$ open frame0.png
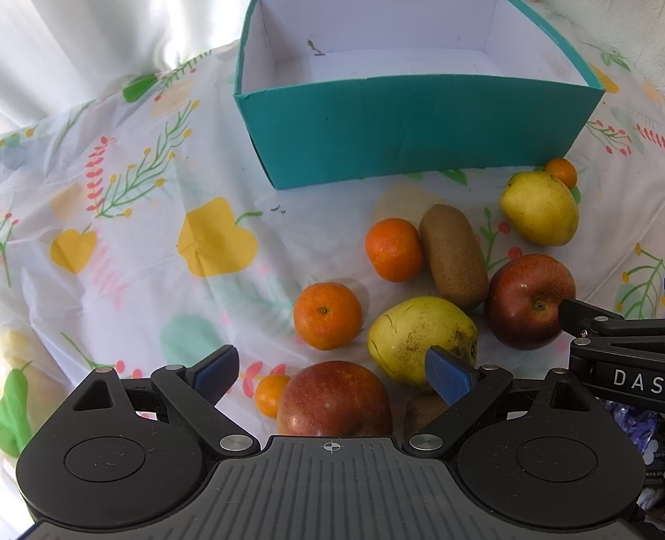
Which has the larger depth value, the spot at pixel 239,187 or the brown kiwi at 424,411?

It's the spot at pixel 239,187.

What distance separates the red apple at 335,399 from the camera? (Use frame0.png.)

It's roughly 15.0 centimetres from the lens.

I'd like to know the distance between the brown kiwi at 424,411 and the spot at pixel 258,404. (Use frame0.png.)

Roughly 10.6 centimetres.

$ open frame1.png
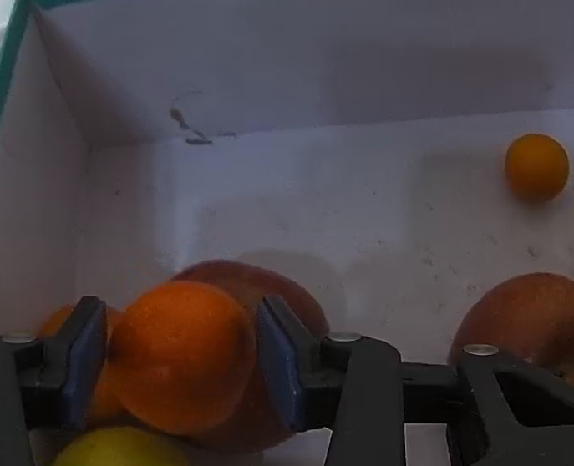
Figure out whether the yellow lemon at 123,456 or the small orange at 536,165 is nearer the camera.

The closer one is the yellow lemon.

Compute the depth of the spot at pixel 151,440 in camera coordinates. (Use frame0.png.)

Roughly 5.3 centimetres from the viewpoint.

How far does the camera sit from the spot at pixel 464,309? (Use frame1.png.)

Somewhere near 26.2 centimetres.

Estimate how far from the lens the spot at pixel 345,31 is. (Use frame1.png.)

It's 24.6 centimetres away.

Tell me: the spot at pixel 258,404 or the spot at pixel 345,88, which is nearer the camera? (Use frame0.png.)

The spot at pixel 345,88 is closest.

